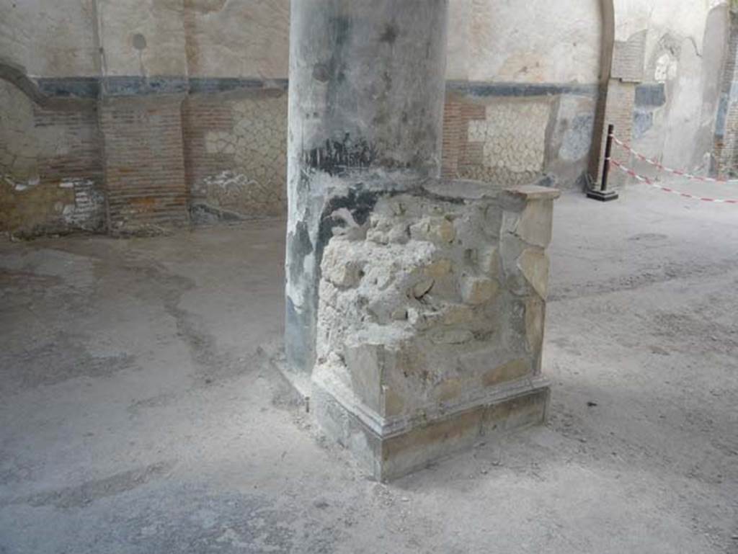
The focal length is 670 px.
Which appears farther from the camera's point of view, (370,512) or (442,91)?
(442,91)

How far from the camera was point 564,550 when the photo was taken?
2.42 meters

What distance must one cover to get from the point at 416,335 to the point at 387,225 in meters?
0.61

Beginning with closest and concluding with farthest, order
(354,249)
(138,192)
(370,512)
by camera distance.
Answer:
(370,512), (354,249), (138,192)

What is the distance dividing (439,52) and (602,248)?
4.30 metres

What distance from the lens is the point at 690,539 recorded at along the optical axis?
2.51 metres

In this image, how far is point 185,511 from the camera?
2.59 meters

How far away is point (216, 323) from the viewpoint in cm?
463

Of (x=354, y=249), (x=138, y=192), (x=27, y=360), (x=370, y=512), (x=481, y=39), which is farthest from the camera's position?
(x=481, y=39)

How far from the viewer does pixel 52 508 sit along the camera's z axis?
2602mm

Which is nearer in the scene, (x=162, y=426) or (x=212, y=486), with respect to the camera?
(x=212, y=486)

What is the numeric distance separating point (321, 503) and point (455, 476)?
59 cm

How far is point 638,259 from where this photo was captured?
656 centimetres

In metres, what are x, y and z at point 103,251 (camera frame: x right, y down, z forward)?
(-2.54, -0.25, 6.36)

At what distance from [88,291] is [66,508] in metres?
2.89

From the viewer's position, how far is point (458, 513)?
2617 millimetres

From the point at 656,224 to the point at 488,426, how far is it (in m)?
6.03

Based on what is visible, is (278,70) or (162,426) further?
(278,70)

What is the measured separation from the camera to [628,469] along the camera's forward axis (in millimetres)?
2969

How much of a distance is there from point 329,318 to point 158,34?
4604mm

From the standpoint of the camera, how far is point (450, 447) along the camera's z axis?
300cm

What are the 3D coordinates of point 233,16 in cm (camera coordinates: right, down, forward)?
(-144, -277, 706)

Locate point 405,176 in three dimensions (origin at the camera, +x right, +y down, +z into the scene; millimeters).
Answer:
(182, -502, 3334)
